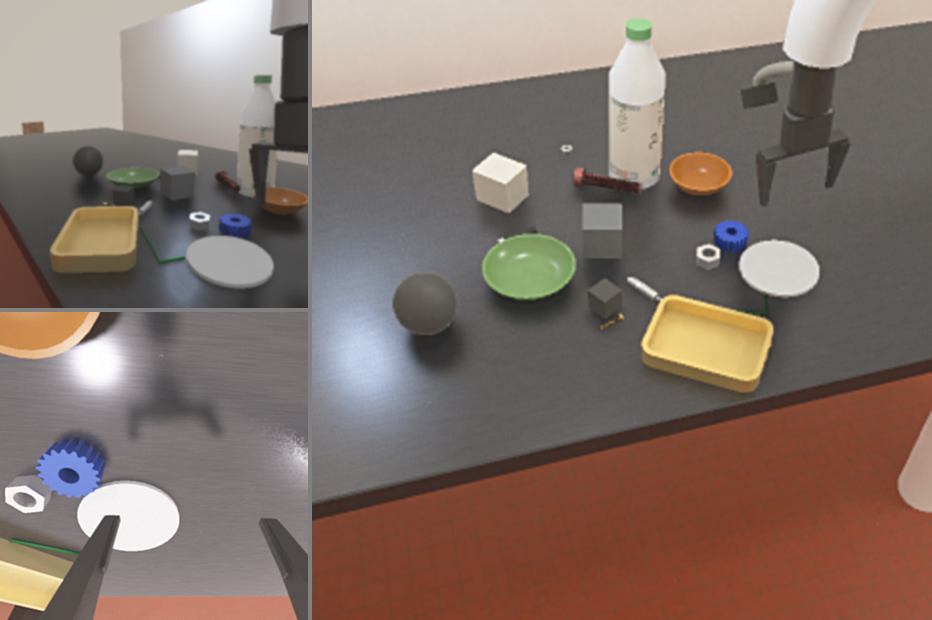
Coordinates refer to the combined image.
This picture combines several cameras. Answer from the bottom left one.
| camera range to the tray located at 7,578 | 24.3 cm |
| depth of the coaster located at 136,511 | 17.2 cm |
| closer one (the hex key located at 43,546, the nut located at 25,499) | The nut |
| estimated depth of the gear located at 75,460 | 12.9 cm |
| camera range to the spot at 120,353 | 10.7 cm |
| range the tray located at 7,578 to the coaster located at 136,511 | 19.6 cm |
